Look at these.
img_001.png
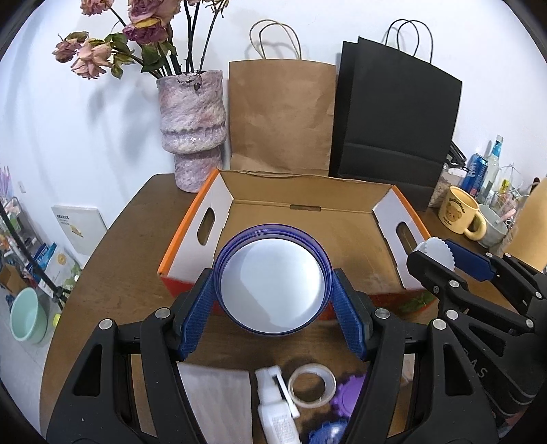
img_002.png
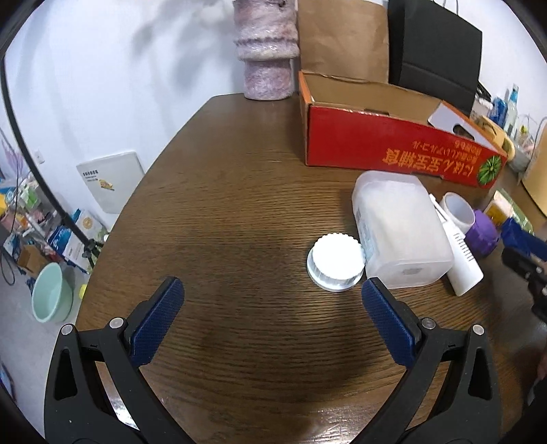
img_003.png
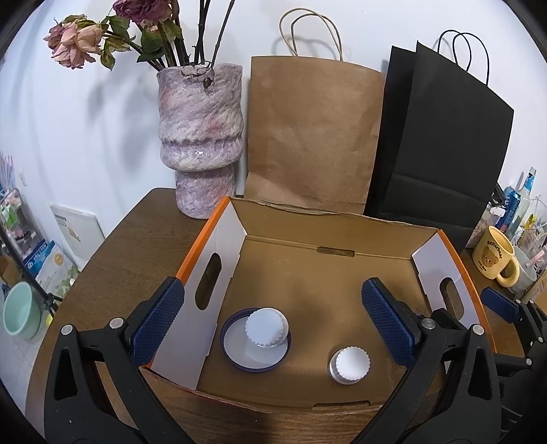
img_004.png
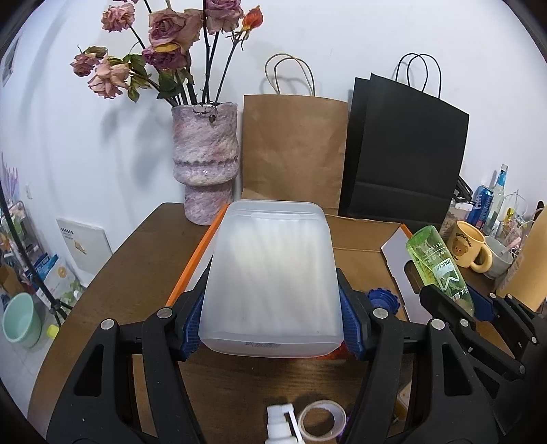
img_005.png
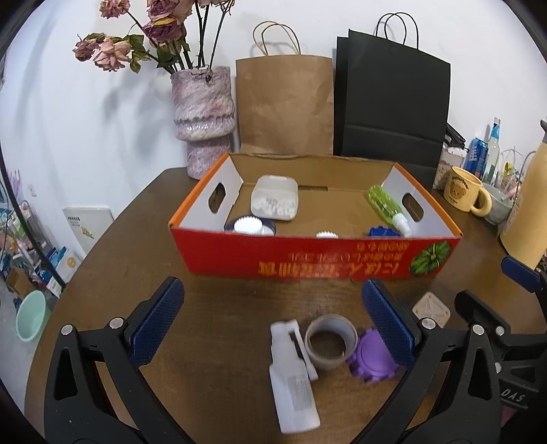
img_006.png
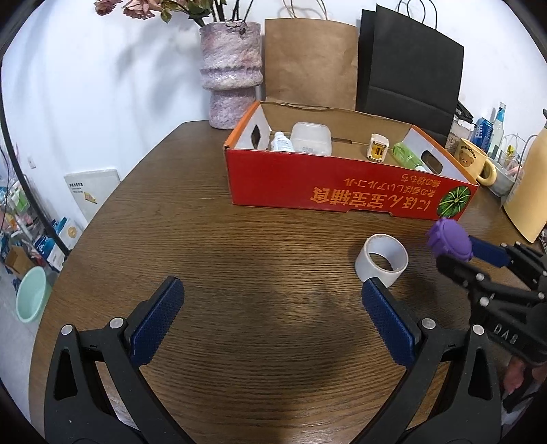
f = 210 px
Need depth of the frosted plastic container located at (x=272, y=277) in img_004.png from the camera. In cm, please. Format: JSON {"value_cm": 9.0}
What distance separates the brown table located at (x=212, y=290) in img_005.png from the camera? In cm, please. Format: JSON {"value_cm": 21.0}
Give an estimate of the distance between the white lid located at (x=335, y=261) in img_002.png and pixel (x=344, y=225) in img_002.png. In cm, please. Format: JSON {"value_cm": 4.9}
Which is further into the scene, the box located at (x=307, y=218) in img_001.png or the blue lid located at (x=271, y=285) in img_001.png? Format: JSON {"value": "box"}
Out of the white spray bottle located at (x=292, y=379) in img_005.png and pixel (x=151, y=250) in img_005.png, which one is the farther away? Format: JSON {"value": "pixel (x=151, y=250) in img_005.png"}
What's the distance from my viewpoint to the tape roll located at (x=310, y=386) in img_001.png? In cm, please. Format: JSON {"value_cm": 15.6}
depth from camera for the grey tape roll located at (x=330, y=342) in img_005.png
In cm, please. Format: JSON {"value_cm": 16.1}
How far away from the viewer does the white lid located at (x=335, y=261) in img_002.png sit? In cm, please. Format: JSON {"value_cm": 12.7}
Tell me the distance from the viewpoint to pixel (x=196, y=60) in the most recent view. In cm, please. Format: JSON {"value_cm": 38.9}
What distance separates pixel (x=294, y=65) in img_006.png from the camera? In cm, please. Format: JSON {"value_cm": 35.7}
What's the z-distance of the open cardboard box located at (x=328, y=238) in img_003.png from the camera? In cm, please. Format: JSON {"value_cm": 28.7}
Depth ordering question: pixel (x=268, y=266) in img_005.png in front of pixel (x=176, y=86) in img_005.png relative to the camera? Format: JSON {"value": true}
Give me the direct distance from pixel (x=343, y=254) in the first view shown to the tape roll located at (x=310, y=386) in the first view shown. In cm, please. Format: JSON {"value_cm": 19.3}
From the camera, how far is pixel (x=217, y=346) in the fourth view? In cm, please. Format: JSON {"value_cm": 7.6}
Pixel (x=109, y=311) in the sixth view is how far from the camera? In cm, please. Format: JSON {"value_cm": 12.9}
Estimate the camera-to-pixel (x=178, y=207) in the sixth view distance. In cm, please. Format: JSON {"value_cm": 23.1}
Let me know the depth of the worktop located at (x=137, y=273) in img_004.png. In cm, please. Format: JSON {"value_cm": 28.0}
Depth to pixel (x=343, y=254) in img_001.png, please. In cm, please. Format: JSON {"value_cm": 29.9}
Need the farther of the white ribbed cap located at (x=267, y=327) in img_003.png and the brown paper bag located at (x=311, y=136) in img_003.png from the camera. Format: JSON {"value": "brown paper bag"}
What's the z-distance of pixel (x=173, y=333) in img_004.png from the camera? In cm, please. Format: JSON {"value_cm": 6.4}
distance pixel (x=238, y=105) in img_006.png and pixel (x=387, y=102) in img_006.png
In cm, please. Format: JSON {"value_cm": 31.2}
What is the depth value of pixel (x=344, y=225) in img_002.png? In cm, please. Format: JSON {"value_cm": 16.7}
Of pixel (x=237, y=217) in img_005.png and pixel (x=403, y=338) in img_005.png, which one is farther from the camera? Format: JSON {"value": "pixel (x=237, y=217) in img_005.png"}
